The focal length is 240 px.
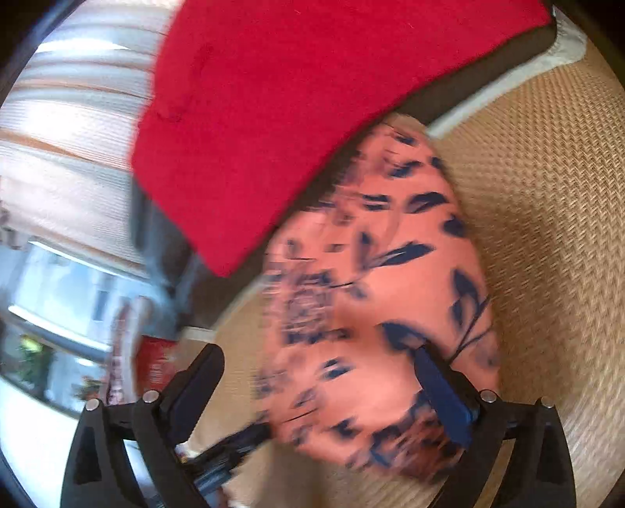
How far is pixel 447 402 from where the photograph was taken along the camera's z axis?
2.94 inches

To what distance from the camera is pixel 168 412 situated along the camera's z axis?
71 millimetres

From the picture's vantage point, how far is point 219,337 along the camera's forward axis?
2.410ft

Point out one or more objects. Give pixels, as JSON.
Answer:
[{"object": "window", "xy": [69, 164]}, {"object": "garment", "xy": [374, 312]}]

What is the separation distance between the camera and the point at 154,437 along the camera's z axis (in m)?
0.053

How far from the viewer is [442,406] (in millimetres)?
77
